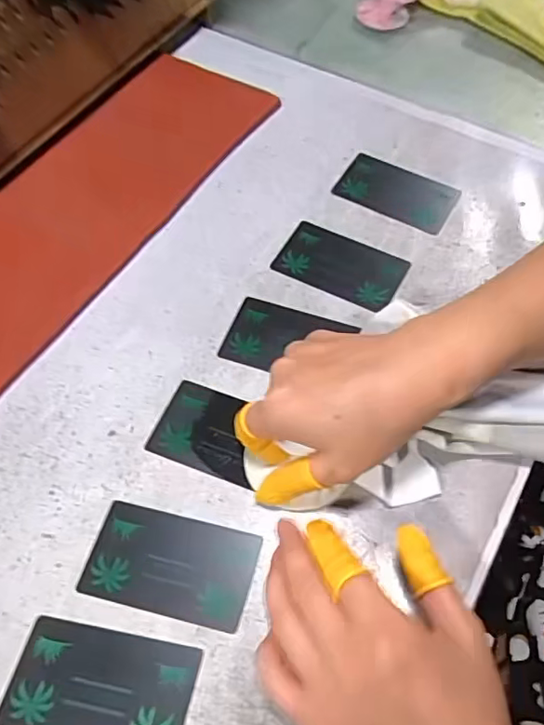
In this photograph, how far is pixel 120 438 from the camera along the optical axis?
1.098ft

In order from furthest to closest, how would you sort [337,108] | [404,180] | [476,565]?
[337,108], [404,180], [476,565]

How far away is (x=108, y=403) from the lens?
1.138ft

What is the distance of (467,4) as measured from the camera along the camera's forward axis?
519mm

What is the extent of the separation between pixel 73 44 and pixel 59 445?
299mm

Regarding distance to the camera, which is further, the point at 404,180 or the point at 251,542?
the point at 404,180

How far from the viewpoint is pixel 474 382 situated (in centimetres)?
25.6

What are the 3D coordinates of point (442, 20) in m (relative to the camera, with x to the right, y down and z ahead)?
(0.165, -0.322, 0.526)

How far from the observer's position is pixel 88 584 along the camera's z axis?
29.4 cm

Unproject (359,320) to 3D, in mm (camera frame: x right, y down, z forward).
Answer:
(59, -26, 358)

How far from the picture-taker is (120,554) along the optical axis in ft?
0.982

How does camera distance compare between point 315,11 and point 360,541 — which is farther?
point 315,11

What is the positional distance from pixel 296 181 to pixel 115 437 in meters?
0.231

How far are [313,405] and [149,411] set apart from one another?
125 mm

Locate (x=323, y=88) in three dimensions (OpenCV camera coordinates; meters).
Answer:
(0.049, -0.233, 0.488)

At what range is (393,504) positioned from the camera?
0.296m

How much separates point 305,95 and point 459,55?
0.149m

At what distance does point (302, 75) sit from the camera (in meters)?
0.502

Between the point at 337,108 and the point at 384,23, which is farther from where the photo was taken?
the point at 384,23

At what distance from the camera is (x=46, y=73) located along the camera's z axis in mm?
431

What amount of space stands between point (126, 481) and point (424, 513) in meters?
0.167

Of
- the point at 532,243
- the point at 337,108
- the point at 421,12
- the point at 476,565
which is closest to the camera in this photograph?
the point at 476,565

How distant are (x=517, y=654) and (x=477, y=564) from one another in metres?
0.110
